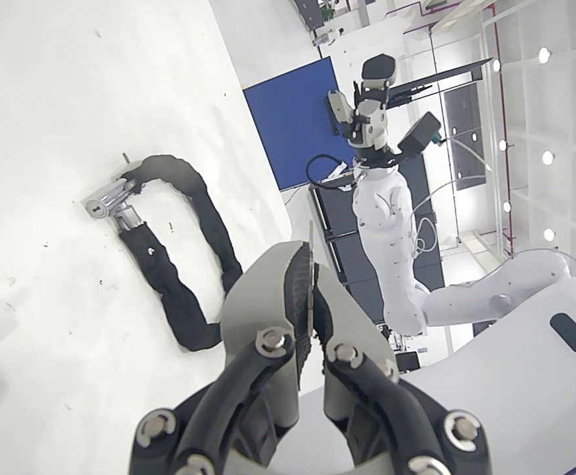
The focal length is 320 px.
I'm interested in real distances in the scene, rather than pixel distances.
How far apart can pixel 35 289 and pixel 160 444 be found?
0.193 metres

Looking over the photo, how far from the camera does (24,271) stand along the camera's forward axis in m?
0.203

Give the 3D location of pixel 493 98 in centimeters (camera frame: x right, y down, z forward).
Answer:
(376.8, -256.9, 565.6)

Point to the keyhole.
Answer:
[96, 209]

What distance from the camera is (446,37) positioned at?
6073 millimetres

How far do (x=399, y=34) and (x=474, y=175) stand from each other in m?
3.134

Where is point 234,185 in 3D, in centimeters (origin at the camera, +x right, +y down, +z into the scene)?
(-9.4, -9.1, 58.0)

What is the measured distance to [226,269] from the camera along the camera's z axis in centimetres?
44.1

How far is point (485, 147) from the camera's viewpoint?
606.3 centimetres

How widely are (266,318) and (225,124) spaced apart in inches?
22.84

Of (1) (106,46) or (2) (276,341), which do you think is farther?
(1) (106,46)

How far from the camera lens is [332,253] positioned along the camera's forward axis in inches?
182.47

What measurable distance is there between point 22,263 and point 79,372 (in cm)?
8.0

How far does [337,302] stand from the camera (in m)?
0.109

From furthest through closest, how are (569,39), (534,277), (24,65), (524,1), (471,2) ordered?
(471,2) > (524,1) > (569,39) > (534,277) > (24,65)

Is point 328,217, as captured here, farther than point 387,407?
Yes

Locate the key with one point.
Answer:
(309, 241)

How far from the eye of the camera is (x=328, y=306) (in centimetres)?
10.7

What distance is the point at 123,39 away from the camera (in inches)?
15.22
